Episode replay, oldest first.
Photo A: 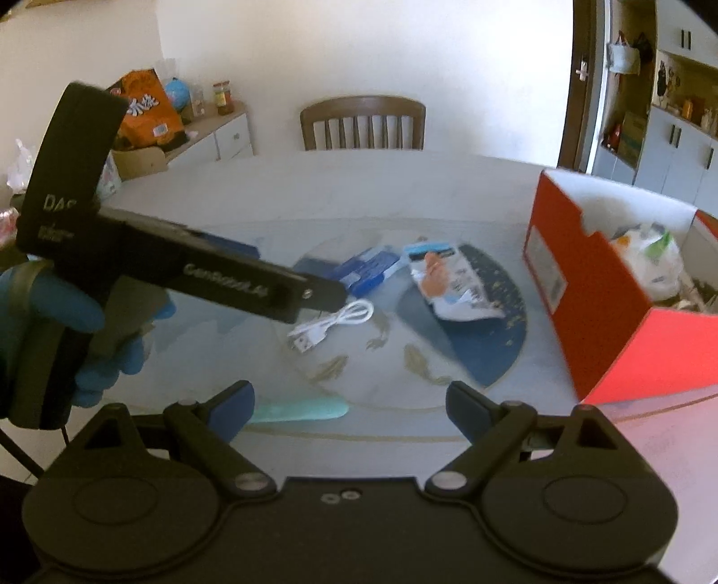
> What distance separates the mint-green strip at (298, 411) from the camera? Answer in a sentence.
The camera sees the mint-green strip at (298, 411) at a depth of 22.5 centimeters.
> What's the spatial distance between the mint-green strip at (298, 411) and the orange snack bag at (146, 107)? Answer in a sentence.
The vector from the mint-green strip at (298, 411) to the orange snack bag at (146, 107) has a length of 84.7 centimeters.
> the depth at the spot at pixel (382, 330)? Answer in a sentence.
The spot at pixel (382, 330) appears at a camera distance of 28.9 centimeters.
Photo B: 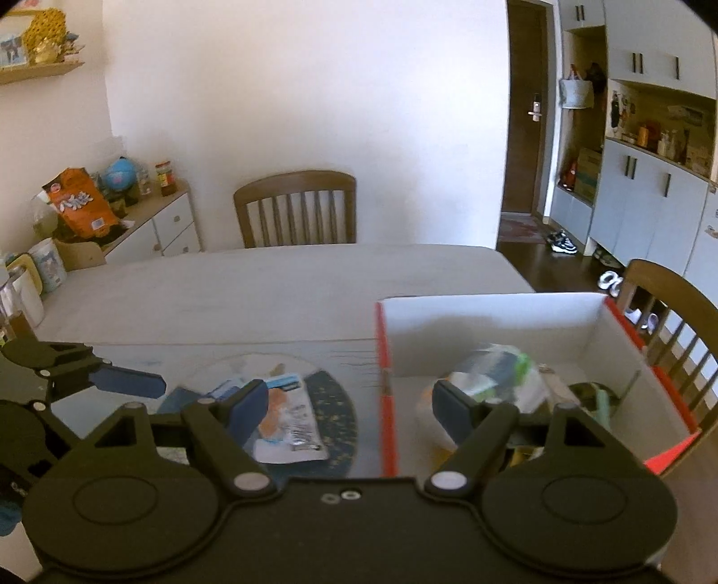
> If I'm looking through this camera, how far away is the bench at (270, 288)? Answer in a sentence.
Looking through the camera, the bench at (270, 288) is about 57.0 centimeters away.
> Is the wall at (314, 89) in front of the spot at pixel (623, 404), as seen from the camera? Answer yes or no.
no
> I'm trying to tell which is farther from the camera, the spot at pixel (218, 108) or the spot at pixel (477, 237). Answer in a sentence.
Depth comparison of the spot at pixel (218, 108) and the spot at pixel (477, 237): the farther is the spot at pixel (477, 237).
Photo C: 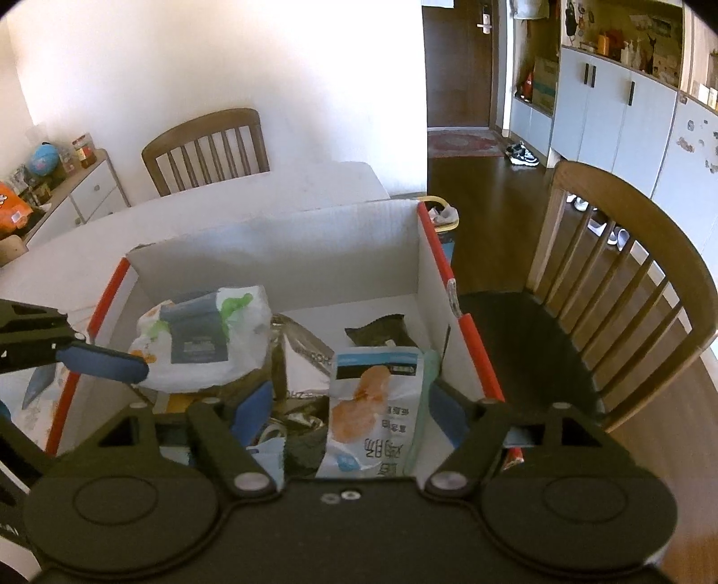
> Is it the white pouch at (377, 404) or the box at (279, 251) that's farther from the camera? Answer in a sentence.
Depth comparison of the white pouch at (377, 404) and the box at (279, 251): the farther is the box.
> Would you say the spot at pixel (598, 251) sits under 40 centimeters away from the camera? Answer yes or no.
no
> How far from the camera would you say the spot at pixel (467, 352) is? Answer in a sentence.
The camera's distance to the spot at pixel (467, 352) comes out to 17.3 centimeters.
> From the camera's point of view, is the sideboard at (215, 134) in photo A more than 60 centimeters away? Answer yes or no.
yes
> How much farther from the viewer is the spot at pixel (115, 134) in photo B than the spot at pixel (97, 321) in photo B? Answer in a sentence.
The spot at pixel (115, 134) in photo B is farther from the camera than the spot at pixel (97, 321) in photo B by 53.7 centimeters.
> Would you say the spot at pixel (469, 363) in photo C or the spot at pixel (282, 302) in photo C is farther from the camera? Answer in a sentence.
Between the spot at pixel (282, 302) in photo C and the spot at pixel (469, 363) in photo C, the one that lies farther from the camera is the spot at pixel (282, 302) in photo C.
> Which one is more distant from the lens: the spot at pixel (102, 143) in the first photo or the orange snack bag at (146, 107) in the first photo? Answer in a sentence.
Of the spot at pixel (102, 143) in the first photo and the orange snack bag at (146, 107) in the first photo, the more distant from the viewpoint is the orange snack bag at (146, 107) in the first photo.
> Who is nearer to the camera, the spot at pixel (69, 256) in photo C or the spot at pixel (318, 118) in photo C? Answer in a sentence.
When the spot at pixel (69, 256) in photo C and the spot at pixel (318, 118) in photo C are compared by distance to the camera, the closer is the spot at pixel (69, 256) in photo C.
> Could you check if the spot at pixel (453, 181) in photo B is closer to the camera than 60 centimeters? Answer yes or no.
no
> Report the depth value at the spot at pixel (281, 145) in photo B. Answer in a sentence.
The camera's distance to the spot at pixel (281, 145) in photo B comes out to 114.6 centimeters.
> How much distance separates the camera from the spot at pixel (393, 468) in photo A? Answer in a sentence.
The z-distance from the camera to the spot at pixel (393, 468) in photo A is 20.0 centimeters.
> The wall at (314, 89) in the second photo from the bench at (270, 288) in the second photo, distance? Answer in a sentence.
A straight line from the wall at (314, 89) in the second photo to the bench at (270, 288) in the second photo would be 87.3 centimeters long.
